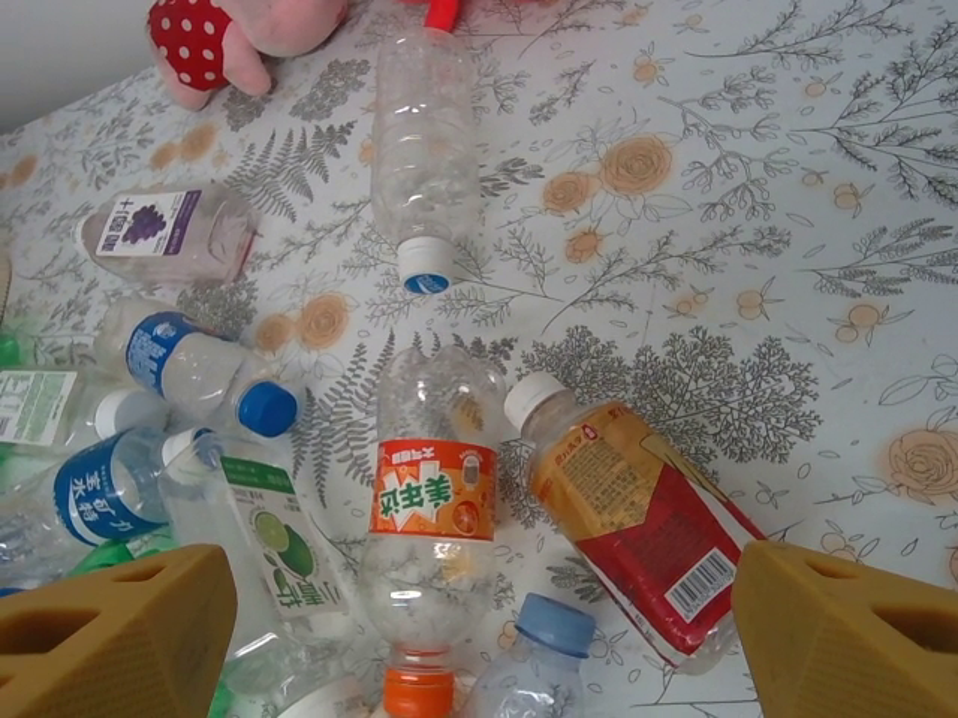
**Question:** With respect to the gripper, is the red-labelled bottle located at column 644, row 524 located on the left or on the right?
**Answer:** Right

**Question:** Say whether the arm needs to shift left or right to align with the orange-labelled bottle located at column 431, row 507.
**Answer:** Left

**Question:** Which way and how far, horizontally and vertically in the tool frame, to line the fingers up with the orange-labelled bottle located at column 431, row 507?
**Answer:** Left by 2.1 centimetres, then down by 9.6 centimetres

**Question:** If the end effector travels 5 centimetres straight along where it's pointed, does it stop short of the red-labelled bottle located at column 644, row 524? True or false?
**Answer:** True

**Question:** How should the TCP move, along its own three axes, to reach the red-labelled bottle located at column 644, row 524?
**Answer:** Right by 5.9 centimetres, then down by 7.7 centimetres, then forward by 9.6 centimetres

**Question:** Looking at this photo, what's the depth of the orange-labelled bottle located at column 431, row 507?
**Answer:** 25.0 centimetres

